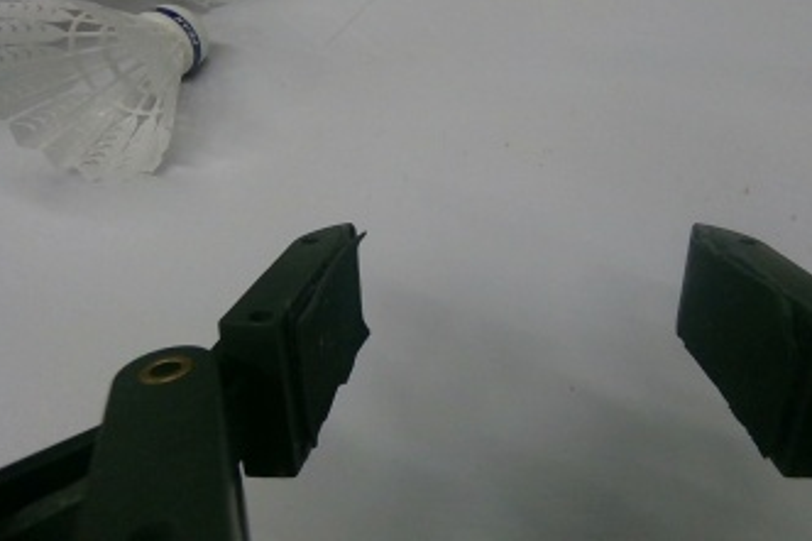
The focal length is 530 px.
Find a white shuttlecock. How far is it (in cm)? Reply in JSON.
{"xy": [77, 64], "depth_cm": 19.0}
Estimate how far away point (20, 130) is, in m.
0.184
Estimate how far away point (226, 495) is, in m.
0.049
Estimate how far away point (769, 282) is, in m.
0.076
